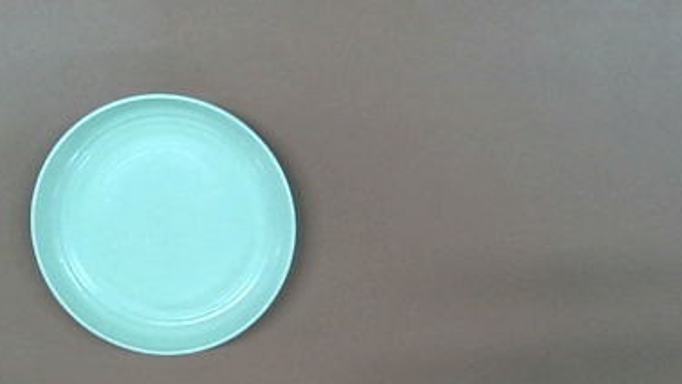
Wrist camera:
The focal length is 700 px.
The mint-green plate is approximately 20 cm in width.
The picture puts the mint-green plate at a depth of 54 cm.
